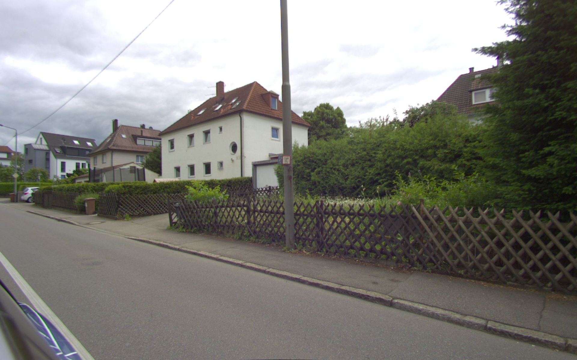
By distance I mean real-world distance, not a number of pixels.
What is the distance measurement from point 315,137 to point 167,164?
23041 millimetres

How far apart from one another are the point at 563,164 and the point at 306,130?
26.0 m

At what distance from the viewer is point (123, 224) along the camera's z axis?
1278cm

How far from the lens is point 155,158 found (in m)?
35.5

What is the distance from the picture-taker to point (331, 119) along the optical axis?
50114 mm

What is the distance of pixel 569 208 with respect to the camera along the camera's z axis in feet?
13.5

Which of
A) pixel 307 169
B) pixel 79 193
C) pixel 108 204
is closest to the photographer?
pixel 307 169

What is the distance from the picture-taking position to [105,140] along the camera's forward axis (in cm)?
4696

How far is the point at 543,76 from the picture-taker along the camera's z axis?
4.10 meters

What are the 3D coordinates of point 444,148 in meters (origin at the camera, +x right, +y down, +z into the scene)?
(4.57, -0.84, 8.55)

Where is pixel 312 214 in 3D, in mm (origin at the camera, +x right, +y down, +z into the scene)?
(619, 743, 6520)

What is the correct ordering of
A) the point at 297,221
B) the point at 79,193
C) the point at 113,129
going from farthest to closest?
the point at 113,129 → the point at 79,193 → the point at 297,221

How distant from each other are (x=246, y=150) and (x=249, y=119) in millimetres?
2453

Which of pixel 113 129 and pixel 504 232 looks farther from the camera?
pixel 113 129

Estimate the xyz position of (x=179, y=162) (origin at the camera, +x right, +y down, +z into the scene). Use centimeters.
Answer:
(-1036, -161, 2966)

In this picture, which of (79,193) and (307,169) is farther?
(79,193)

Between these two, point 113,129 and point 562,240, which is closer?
point 562,240

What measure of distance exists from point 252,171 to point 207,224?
11.6 meters

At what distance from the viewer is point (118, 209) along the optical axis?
46.3ft

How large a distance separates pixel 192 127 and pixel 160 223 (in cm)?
1756

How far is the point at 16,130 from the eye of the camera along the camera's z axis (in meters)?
32.9

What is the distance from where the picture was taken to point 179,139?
1168 inches

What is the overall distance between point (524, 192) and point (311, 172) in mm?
7702
